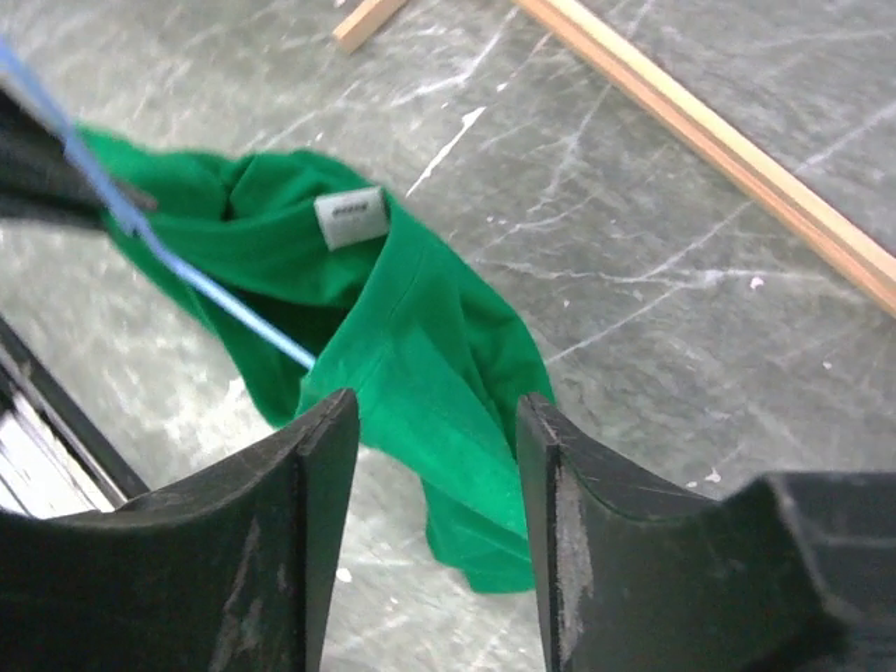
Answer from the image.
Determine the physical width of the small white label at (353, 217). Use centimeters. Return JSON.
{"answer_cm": 3.2}
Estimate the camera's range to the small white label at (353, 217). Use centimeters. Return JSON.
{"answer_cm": 25.6}
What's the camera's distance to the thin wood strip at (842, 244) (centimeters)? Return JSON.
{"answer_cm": 37.0}
